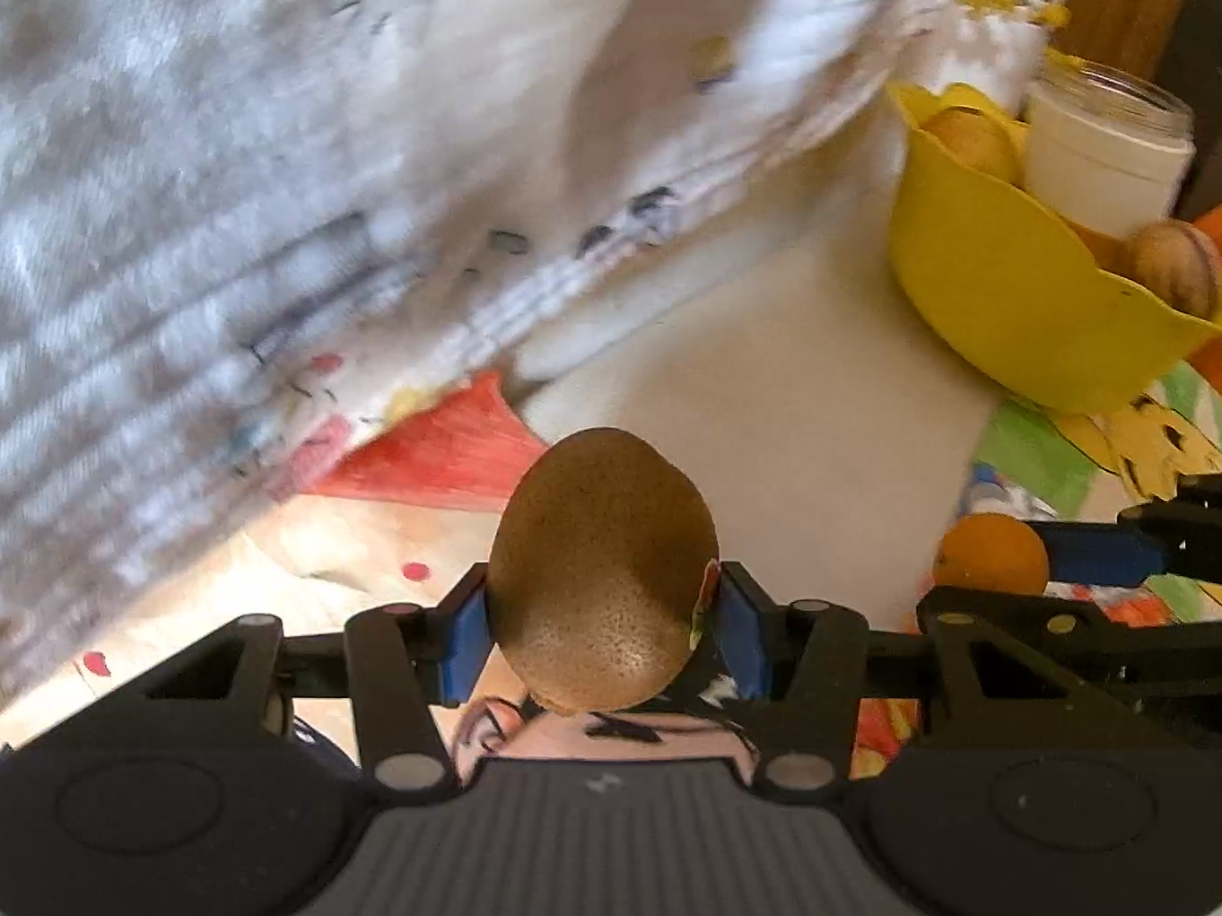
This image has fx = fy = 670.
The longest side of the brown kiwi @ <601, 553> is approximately 62 millimetres.
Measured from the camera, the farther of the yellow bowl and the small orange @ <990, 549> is the yellow bowl.
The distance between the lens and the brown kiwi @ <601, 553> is 127 millimetres.
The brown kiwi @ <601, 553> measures 44 millimetres across.
